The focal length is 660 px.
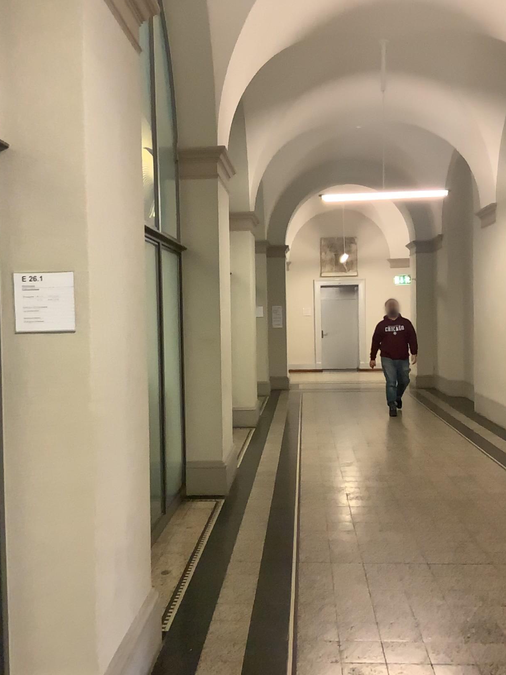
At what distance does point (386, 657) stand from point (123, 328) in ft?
6.20

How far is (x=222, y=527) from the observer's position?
484 centimetres

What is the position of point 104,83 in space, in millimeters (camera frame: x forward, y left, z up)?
(2588, 582, 998)

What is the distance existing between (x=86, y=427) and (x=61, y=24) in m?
1.40

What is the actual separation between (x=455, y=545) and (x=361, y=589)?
3.21 feet

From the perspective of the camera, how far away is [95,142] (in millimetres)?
2373

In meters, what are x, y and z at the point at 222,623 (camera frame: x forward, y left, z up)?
(3.35, 0.15, -1.44)

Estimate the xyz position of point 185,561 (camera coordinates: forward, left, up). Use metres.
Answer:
(4.15, 0.42, -1.40)

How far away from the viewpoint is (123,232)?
2812mm

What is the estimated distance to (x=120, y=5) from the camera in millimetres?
2714

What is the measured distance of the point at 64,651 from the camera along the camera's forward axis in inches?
92.9

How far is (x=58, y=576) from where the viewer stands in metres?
2.35

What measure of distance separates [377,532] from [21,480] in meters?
2.98

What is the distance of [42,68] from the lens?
229 centimetres

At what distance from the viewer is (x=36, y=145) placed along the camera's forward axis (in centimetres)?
230

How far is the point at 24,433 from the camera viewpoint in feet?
7.67

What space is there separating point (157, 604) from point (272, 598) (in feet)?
2.04

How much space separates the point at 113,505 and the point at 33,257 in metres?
1.02
